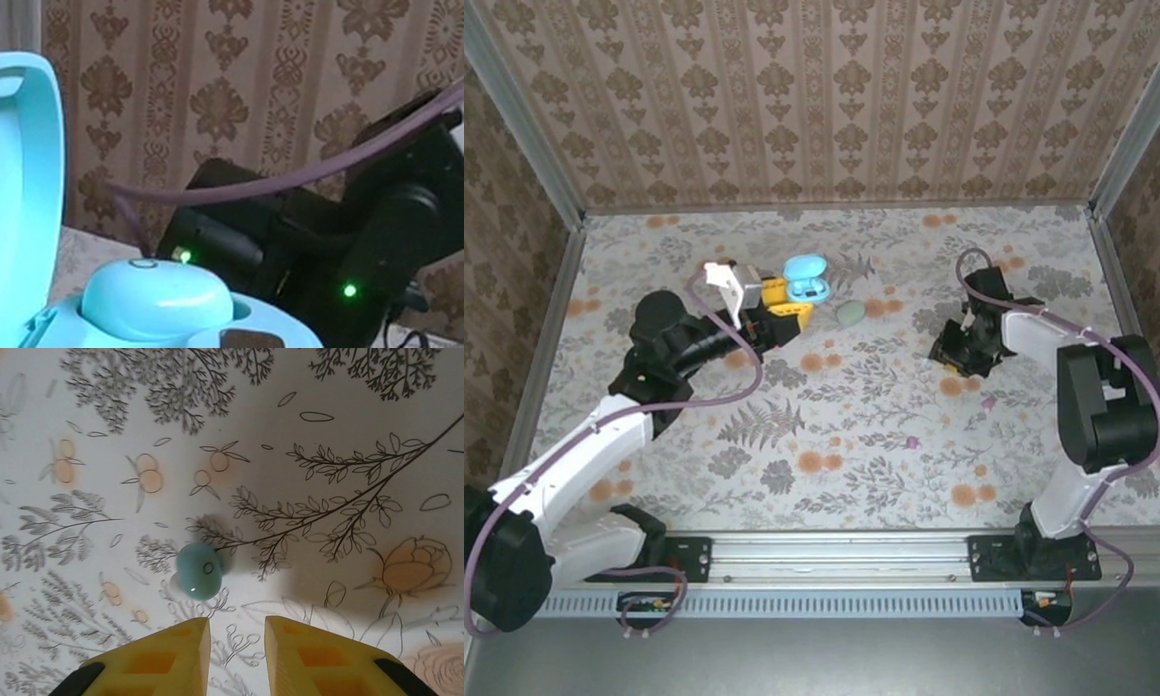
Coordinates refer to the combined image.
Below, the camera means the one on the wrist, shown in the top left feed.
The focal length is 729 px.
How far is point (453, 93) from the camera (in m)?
0.333
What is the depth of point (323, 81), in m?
0.730
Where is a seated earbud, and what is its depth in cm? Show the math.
Location: (148, 294)
Edge pixels: (81, 300), (232, 300)
Size in pixels = 232 - 81 = 151 px
True size ≈ 2.1 cm
Depth = focal length × true size / size in pixels = 729 × 2.1 / 151 = 10.1 cm
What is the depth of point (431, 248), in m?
0.329
